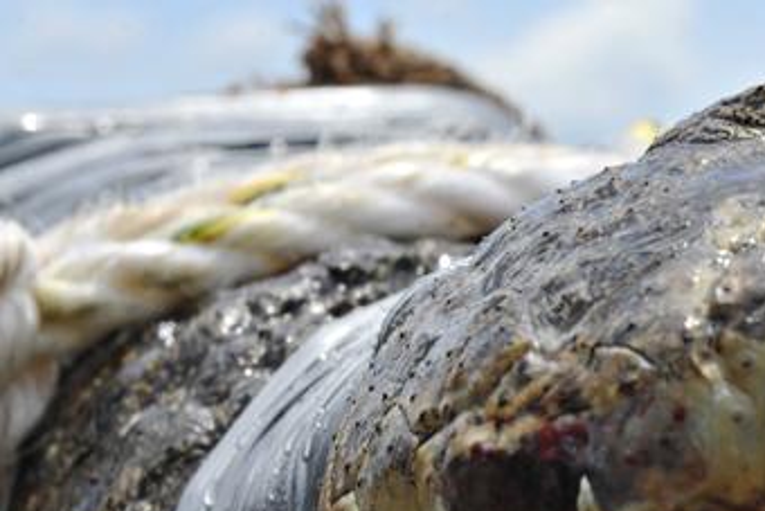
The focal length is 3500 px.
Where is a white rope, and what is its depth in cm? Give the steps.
Position in the image: (277, 226)
Edge pixels: (34, 289), (610, 154)
Span in the image = sqrt((610 - 34)^2 + (289 - 154)^2) = 592 px
True span ≈ 16.7 cm
Depth = focal length * true span / span in the image = 3500 * 16.7 / 592 = 98.7 cm
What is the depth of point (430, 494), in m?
0.65
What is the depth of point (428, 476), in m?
0.65
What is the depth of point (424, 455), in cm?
65.2
